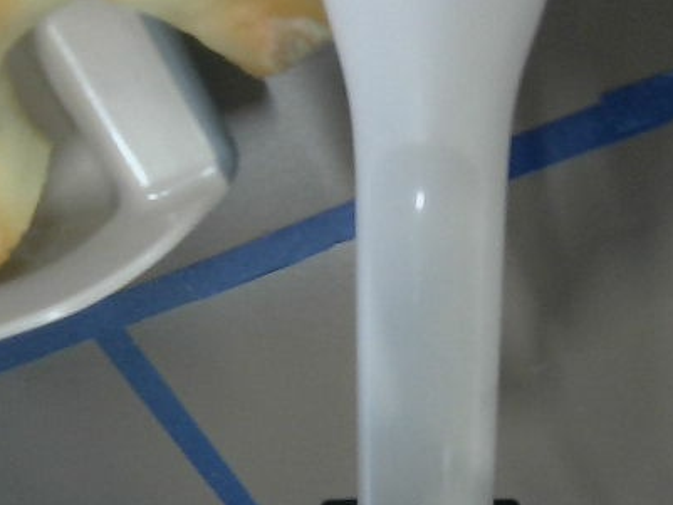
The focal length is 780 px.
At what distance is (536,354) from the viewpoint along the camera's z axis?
0.667 feet

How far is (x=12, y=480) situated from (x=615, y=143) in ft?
0.674

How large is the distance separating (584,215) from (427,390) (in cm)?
7.7

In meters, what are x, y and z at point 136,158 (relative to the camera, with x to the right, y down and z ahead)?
(-0.044, -0.021, 0.172)

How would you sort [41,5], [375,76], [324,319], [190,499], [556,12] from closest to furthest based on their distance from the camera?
[375,76]
[41,5]
[556,12]
[324,319]
[190,499]

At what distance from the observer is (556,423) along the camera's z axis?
21.5 cm

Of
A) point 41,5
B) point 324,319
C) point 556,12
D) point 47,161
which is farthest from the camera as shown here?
point 324,319

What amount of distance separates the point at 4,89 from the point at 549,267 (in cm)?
12.7

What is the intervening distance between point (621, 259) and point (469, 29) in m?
0.095

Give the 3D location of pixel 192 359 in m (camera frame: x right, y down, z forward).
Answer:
(-0.040, 0.030, 0.215)

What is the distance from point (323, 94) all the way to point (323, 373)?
0.080 meters

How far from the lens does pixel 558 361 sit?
0.668ft

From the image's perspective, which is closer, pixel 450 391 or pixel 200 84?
pixel 450 391

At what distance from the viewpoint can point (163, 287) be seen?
203 millimetres

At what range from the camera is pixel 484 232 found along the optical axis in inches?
4.81

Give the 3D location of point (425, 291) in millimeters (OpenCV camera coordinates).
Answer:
(14, 6, 122)

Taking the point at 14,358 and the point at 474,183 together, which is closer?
the point at 474,183

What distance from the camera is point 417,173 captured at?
0.385 ft

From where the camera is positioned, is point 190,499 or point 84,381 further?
point 190,499

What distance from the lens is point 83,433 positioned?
234mm

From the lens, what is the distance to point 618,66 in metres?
0.162

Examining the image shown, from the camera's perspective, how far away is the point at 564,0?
0.514 feet
